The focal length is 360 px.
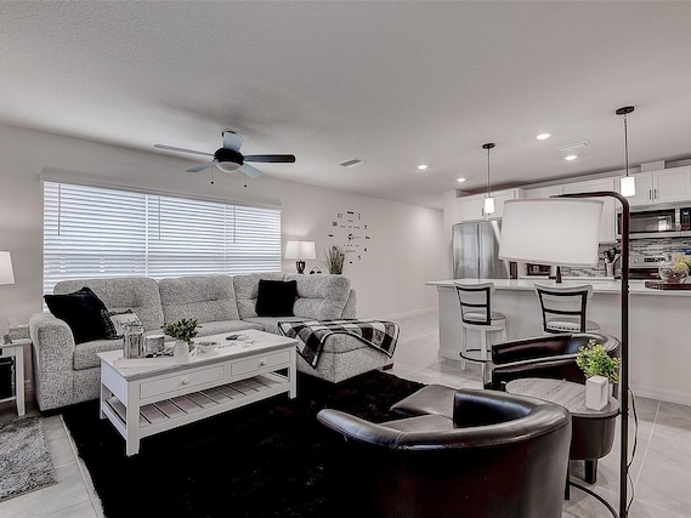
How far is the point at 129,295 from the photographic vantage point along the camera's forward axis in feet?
11.9

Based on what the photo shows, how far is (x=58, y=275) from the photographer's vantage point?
361 cm

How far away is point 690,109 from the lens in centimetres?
313

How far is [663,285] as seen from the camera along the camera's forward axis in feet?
9.73

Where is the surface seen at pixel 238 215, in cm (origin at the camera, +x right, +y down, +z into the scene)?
(-152, -62, 508)

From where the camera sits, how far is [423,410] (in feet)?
5.94

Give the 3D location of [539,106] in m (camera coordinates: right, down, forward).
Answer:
(1.62, -1.28, 3.01)

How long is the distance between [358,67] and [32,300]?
3719mm

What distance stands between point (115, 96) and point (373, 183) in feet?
12.6

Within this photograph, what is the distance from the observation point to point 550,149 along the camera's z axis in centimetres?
421

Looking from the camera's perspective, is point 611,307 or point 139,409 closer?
point 139,409

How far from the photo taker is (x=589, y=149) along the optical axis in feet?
13.8

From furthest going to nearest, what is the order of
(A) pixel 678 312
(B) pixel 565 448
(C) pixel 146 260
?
1. (C) pixel 146 260
2. (A) pixel 678 312
3. (B) pixel 565 448

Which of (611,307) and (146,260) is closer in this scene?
(611,307)

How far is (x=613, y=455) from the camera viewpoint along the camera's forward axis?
84.5 inches

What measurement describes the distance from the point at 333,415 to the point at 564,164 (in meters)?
5.08

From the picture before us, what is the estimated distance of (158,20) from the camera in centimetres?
191

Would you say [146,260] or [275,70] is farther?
[146,260]

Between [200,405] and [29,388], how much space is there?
2.07 m

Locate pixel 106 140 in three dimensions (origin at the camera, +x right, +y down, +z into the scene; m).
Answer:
(-2.53, -1.26, 3.77)

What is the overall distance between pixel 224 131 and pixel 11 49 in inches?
62.2

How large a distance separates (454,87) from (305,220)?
11.7 feet

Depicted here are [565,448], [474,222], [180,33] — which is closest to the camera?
[565,448]
